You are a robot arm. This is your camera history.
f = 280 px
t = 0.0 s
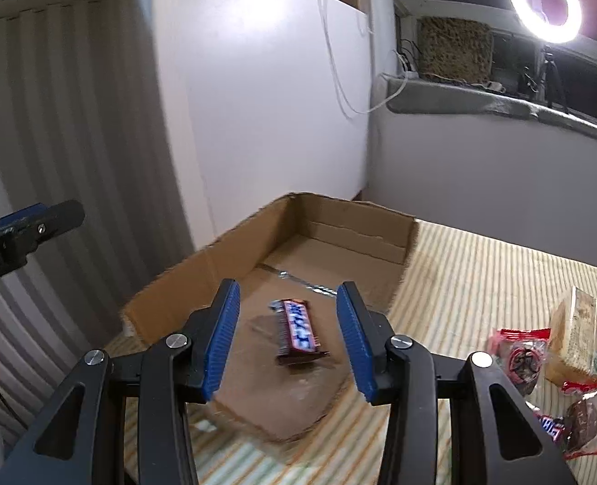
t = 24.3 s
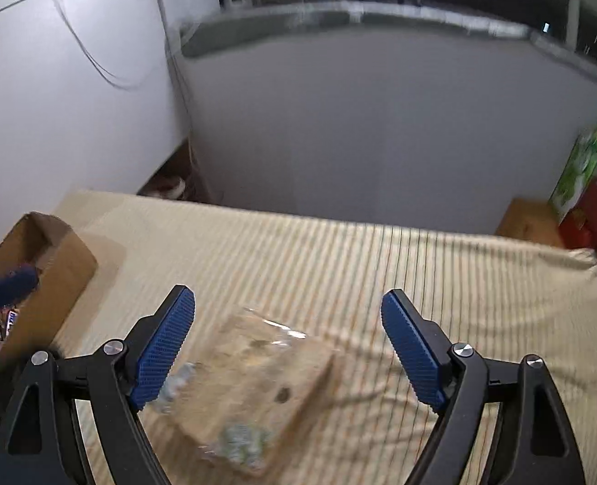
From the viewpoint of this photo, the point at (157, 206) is 322mm away.
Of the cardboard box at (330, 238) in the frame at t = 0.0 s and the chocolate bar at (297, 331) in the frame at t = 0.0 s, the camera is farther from the cardboard box.
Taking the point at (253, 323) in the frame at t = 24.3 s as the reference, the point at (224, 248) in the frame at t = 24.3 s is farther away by 95mm.
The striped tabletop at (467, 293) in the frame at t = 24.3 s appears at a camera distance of 211mm.
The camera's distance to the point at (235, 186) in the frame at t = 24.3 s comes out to 853mm.
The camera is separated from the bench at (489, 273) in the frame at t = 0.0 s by 284mm.
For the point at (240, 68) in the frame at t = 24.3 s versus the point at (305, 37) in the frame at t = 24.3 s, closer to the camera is the point at (305, 37) in the frame at t = 24.3 s.
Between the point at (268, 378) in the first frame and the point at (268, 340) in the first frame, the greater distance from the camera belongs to the point at (268, 340) in the first frame.
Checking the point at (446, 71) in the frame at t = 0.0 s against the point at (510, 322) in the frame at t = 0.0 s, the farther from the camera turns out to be the point at (446, 71) in the frame at t = 0.0 s.
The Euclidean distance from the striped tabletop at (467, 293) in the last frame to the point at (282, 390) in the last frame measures 171mm.
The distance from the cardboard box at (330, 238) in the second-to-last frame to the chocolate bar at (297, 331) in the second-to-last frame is 158mm.
